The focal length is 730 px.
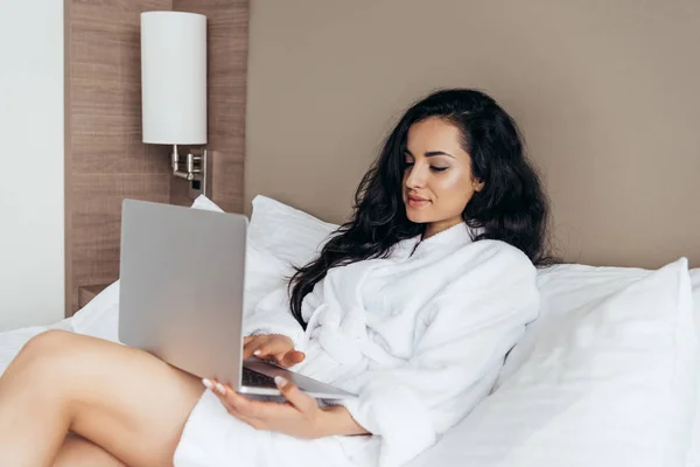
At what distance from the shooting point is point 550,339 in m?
1.18

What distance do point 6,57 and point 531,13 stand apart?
2.02m

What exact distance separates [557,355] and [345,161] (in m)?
1.12

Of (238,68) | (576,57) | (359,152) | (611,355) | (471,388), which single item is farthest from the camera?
(238,68)

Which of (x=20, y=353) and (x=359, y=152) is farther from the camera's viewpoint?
(x=359, y=152)

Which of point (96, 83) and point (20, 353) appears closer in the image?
point (20, 353)

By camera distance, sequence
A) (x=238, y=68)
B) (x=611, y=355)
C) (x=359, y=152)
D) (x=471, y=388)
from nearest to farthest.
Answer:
(x=611, y=355) → (x=471, y=388) → (x=359, y=152) → (x=238, y=68)

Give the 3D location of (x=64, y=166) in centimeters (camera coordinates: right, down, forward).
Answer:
(-110, -26, 280)

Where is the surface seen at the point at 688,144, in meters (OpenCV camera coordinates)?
(0.63, -0.17, 1.36)

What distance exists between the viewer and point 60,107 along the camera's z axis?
2801mm

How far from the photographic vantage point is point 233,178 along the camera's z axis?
2547 mm

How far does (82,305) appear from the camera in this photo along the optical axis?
104 inches

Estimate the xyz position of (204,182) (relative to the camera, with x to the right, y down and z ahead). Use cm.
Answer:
(-53, -18, 264)

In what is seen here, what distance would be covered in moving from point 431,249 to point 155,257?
0.61m

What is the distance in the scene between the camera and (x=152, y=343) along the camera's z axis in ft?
3.96

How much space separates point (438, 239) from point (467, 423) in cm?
46

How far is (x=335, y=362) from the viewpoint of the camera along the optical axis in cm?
142

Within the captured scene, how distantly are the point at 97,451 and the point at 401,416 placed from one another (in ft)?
1.71

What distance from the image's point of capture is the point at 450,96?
1.53m

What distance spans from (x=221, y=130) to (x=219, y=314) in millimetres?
1658

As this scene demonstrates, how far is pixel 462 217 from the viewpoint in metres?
1.56

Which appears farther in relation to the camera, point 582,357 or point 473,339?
point 473,339

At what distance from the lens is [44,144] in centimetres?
279
